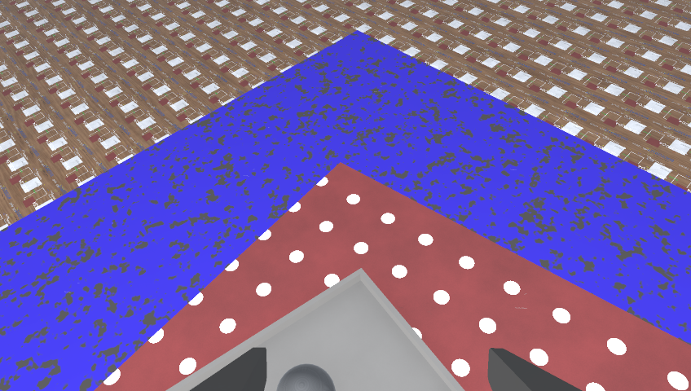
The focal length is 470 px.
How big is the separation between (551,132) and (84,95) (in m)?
2.323

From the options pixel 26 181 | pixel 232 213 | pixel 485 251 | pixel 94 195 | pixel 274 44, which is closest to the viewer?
pixel 485 251

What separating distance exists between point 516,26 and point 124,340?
8.075 feet

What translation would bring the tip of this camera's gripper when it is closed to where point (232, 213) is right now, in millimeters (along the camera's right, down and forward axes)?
(-127, -36, 330)

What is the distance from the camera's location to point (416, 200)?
1.567 ft

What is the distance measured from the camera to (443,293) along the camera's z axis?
407mm

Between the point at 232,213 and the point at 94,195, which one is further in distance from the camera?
the point at 94,195

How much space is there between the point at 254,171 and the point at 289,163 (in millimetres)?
40

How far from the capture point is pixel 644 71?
2078mm

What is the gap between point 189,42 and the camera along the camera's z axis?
2.516m

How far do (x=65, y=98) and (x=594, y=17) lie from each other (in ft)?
8.722

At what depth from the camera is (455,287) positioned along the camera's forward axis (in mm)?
410

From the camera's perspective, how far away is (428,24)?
96.95 inches

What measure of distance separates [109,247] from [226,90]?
1857mm

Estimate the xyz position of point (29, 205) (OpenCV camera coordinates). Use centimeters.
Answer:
(-121.5, 3.9, 180.6)

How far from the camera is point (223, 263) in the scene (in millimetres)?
444

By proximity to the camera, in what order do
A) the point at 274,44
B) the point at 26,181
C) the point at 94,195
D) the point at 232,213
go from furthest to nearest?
the point at 274,44 → the point at 26,181 → the point at 94,195 → the point at 232,213

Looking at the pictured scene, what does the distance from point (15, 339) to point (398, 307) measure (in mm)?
333

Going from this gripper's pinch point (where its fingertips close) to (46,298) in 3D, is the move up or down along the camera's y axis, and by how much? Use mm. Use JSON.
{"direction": "down", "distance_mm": 40}

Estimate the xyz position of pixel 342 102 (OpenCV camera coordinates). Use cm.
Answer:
(-0.4, -11.8, 59.2)

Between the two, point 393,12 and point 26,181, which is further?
point 393,12

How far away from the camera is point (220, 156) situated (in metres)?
0.542

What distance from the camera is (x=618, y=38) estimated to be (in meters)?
2.256

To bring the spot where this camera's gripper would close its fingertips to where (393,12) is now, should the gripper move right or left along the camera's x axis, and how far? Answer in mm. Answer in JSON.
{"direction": "right", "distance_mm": 251}

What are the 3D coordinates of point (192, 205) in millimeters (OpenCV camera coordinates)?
(-161, 11, 495)

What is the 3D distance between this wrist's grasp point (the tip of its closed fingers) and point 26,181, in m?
2.178

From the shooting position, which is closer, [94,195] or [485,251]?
[485,251]
